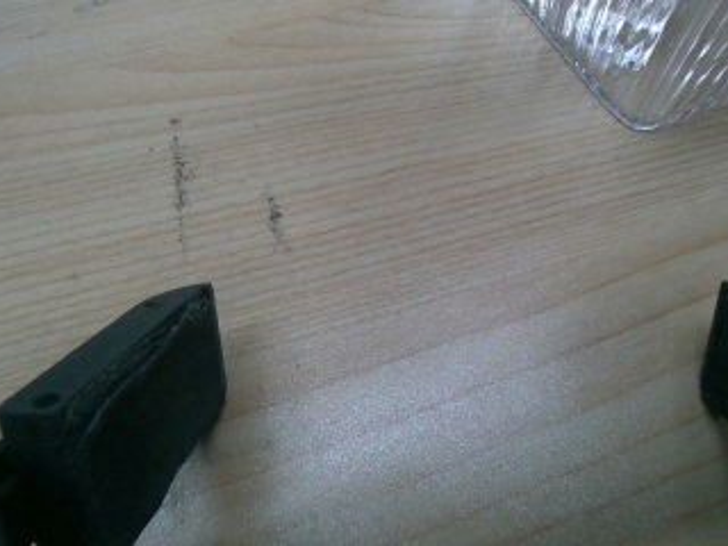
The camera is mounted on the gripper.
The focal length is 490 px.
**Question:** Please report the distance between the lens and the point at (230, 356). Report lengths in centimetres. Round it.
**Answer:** Looks like 11 cm.

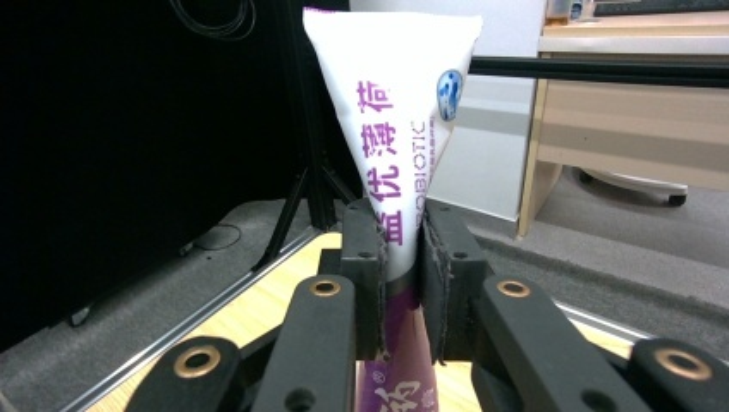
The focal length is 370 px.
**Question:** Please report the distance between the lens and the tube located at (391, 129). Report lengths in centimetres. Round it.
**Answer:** Looks like 8 cm.

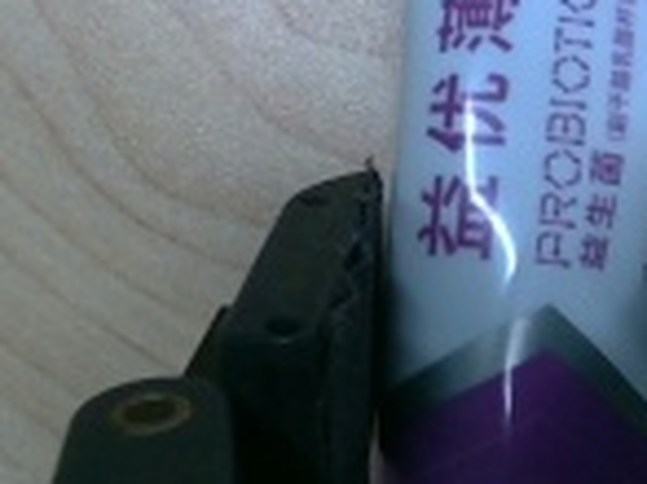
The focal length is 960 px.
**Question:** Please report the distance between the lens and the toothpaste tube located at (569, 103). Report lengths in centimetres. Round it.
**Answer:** Looks like 9 cm.

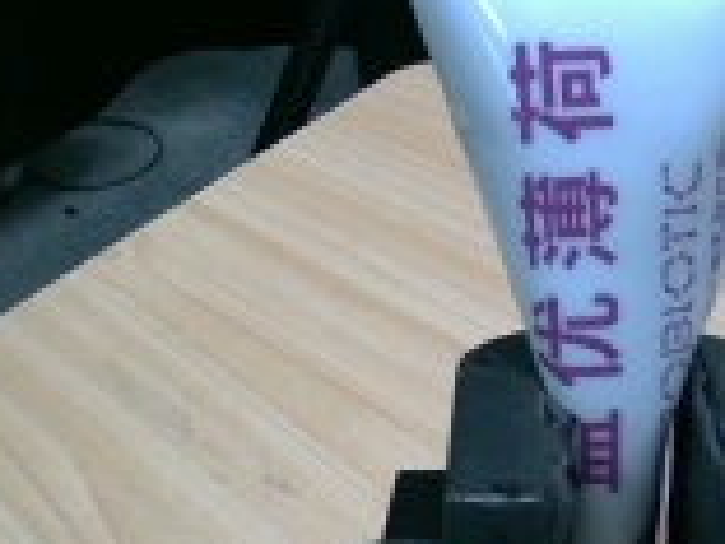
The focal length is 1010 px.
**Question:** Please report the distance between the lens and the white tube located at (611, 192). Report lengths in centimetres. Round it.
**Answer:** Looks like 8 cm.

